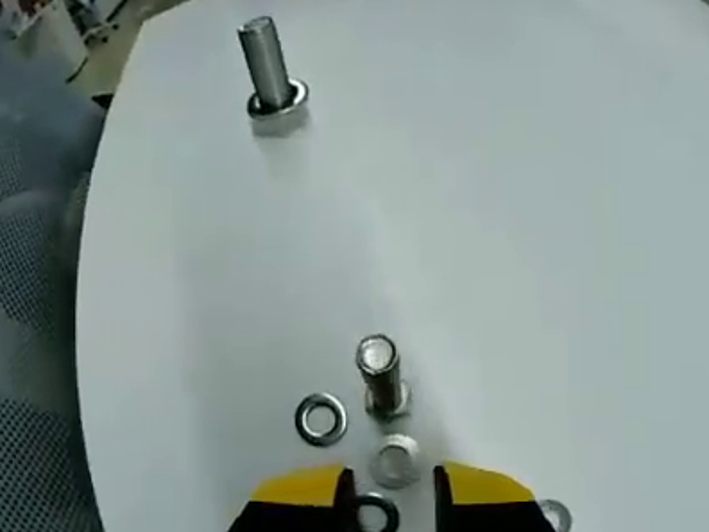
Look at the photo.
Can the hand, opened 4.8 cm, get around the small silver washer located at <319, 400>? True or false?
true
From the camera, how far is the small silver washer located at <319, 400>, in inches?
roughly 5.6 in
